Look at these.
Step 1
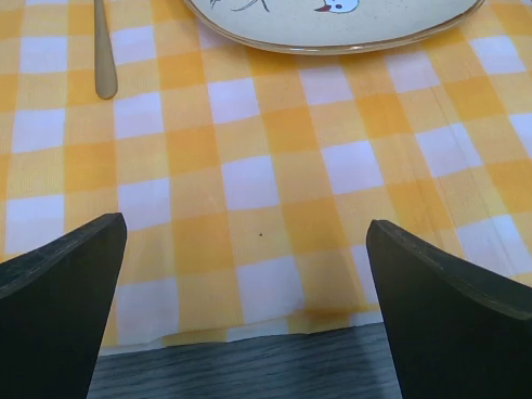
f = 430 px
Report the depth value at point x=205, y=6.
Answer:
~9.1 inches
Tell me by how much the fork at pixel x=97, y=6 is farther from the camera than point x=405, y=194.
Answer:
~2.0 inches
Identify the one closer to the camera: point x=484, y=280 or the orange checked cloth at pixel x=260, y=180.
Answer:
point x=484, y=280
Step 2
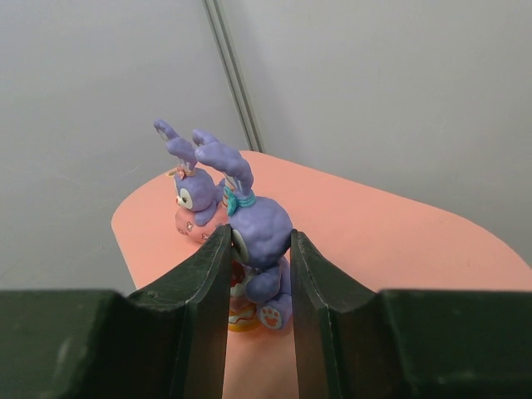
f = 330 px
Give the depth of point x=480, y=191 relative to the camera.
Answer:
~17.6 inches
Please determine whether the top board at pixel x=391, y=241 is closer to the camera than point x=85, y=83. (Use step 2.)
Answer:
yes
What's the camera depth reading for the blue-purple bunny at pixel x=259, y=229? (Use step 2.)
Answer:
~5.3 inches
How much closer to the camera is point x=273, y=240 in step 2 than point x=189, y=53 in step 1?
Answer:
4.0 inches
